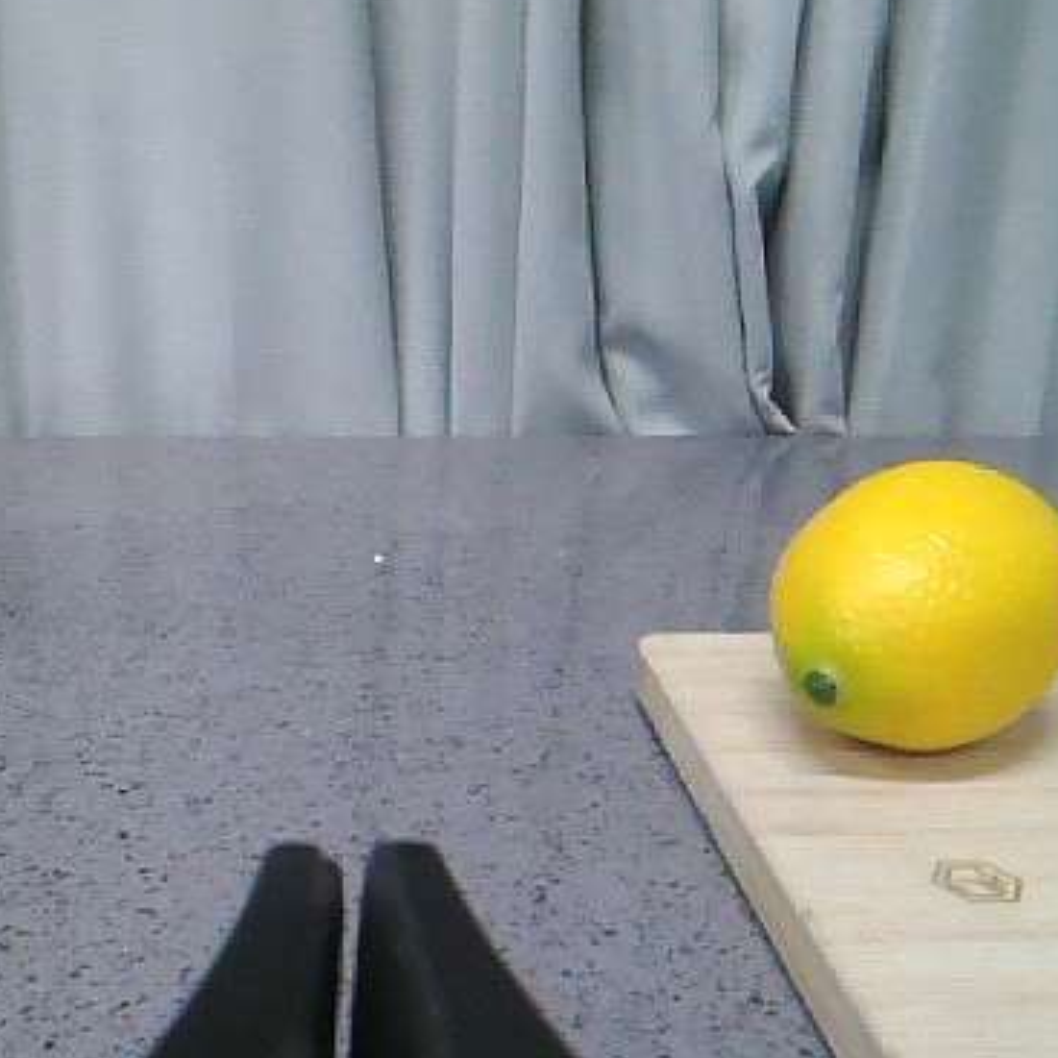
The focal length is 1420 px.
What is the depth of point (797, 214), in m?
0.701
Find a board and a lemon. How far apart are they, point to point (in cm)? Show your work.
Board: pixel (1045, 1004), depth ≈ 25.7 cm
Lemon: pixel (929, 609), depth ≈ 32.2 cm
Difference across the image ≈ 6.8 cm
Depth difference = 32.2 - 25.7 = 6.5 cm
Straight-line distance = sqrt(difference across the image^2 + depth difference^2) = sqrt(6.8^2 + 6.5^2) = 9.4 cm
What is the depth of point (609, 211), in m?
0.719
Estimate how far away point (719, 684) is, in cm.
39.0
